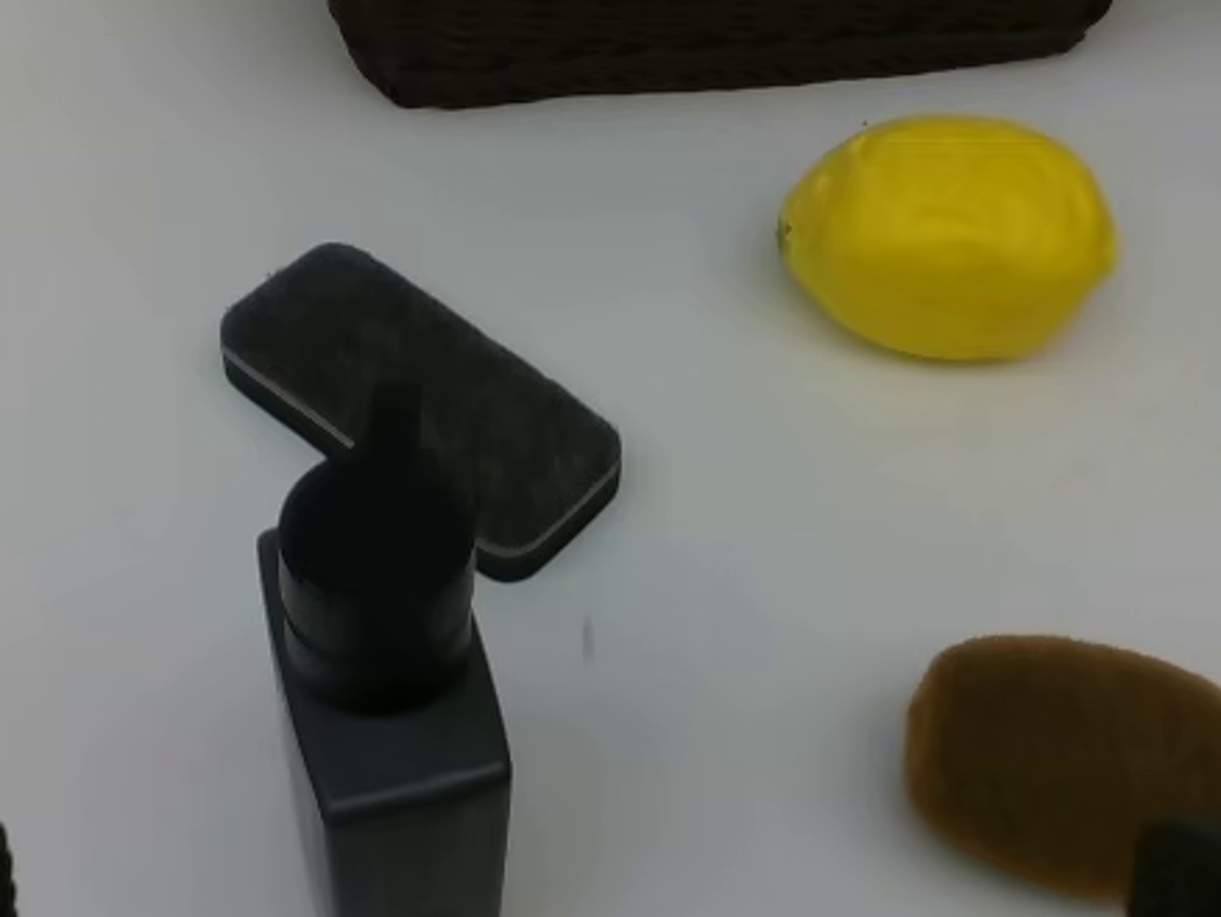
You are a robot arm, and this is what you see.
### Estimate, in the real 3D scene, the distance from the brown kiwi near column 1052, row 742 to the yellow lemon near column 951, row 238. In mm, please. Leave out the unit.
138

### Could you tell me the width of the yellow lemon near column 951, row 238, in mm? Leave out the unit.
89

